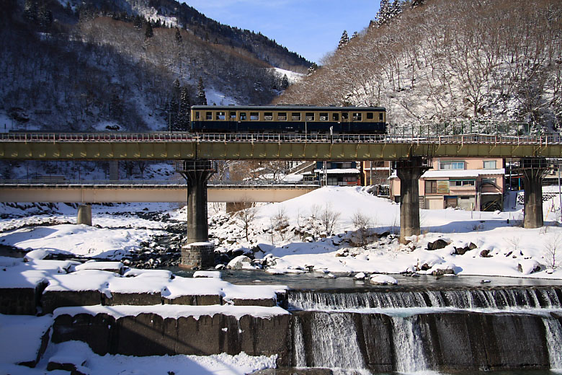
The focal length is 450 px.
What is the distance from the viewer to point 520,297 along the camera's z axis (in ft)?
88.9

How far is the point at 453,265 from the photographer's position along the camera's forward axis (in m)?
36.3

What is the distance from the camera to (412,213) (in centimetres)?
4306

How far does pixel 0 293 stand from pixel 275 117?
36.6 meters

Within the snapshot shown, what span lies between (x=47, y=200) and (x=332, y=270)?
41.1 meters

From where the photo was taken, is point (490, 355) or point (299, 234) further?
point (299, 234)

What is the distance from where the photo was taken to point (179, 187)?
58.5 meters

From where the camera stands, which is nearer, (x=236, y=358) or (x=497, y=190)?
(x=236, y=358)

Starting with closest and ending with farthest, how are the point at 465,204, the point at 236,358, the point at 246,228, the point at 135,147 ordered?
the point at 236,358 < the point at 135,147 < the point at 246,228 < the point at 465,204

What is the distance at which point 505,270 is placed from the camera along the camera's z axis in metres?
34.8

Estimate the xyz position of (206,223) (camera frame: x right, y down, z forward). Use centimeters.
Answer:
(-706, 345, 4234)

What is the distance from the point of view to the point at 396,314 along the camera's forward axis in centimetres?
2480

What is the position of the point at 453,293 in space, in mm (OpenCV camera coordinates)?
(10479, 6410, 27156)

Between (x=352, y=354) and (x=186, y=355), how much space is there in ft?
27.8

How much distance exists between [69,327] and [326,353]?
13095mm

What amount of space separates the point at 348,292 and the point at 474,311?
23.6 feet

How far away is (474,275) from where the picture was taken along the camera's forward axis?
34.9 m

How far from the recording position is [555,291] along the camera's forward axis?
2759 cm

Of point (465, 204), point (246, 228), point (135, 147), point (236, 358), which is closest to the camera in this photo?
point (236, 358)

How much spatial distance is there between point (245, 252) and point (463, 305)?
2240 centimetres

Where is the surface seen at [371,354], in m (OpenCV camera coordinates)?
(4.69, 8.64, 23.17)

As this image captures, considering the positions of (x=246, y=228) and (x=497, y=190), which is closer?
(x=246, y=228)

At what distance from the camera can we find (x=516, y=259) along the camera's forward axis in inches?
1433
